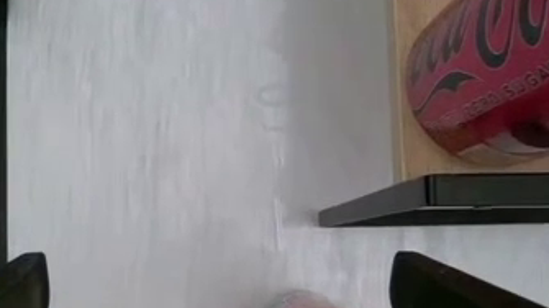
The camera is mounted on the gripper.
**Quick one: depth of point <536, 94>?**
~15.9cm

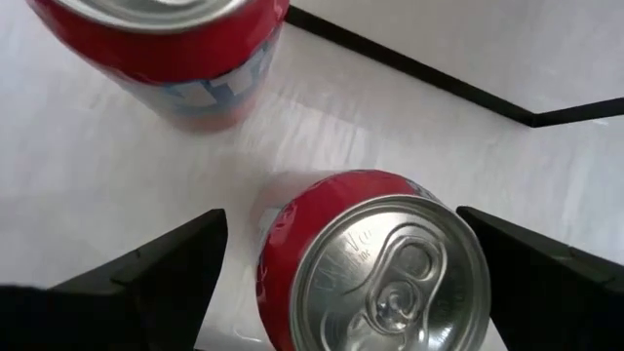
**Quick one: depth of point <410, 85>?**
~20.9cm

